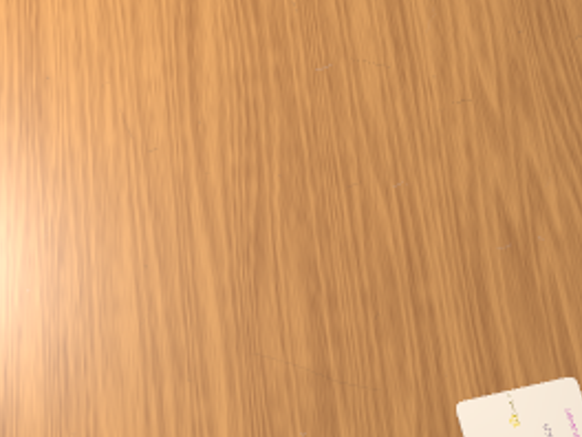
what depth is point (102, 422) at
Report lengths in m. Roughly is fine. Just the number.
0.36
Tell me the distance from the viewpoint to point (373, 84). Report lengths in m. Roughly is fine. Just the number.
0.43
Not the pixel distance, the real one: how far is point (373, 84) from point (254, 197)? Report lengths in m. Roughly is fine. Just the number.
0.08
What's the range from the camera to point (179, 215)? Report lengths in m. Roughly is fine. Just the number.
0.40
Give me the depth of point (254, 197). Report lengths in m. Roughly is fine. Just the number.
0.40
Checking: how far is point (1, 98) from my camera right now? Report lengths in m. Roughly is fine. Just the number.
0.42
